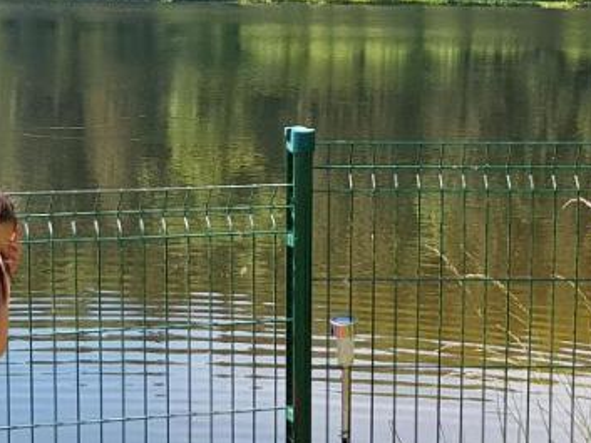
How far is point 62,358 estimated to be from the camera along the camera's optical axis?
439 inches

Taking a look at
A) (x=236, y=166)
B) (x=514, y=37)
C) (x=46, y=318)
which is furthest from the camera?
(x=514, y=37)

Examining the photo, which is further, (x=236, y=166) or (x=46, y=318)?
(x=236, y=166)

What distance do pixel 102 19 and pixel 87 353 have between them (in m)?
54.5

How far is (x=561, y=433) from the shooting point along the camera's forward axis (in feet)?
32.0

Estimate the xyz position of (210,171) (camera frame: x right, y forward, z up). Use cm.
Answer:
(-120, 2426, 70)

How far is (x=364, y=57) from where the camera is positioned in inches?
1751

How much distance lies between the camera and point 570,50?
157 feet

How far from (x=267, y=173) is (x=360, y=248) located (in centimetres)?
746

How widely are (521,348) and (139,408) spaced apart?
3.08 m

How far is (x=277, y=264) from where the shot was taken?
14004 mm

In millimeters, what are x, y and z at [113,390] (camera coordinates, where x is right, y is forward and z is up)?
(-1110, 10506, -1028)

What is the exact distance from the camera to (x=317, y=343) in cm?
1190

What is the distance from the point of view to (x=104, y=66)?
41333 millimetres

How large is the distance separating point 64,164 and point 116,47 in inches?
936

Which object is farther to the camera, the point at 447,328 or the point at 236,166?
the point at 236,166

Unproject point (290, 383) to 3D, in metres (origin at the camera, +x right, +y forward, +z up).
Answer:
(-0.02, 5.46, -0.51)

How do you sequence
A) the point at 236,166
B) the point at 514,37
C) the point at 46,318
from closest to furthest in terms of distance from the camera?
the point at 46,318
the point at 236,166
the point at 514,37

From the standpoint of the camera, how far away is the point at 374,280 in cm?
516

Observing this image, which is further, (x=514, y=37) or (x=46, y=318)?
(x=514, y=37)

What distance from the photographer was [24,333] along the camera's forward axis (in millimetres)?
11840

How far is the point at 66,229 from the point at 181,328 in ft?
9.98

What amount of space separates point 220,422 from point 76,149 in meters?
16.6
